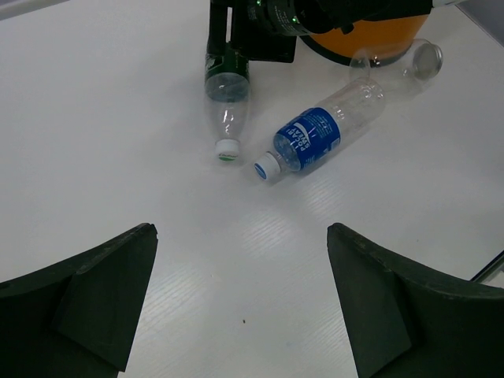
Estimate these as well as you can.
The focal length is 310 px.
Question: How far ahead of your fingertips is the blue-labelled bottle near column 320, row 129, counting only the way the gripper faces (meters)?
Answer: 0.224 m from the fingertips.

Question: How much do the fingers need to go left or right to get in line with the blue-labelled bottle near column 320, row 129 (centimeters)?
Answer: 9.0 cm to the right.

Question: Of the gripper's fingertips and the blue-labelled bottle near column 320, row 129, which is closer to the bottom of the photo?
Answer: The gripper's fingertips are closer to the bottom edge than the blue-labelled bottle near column 320, row 129.

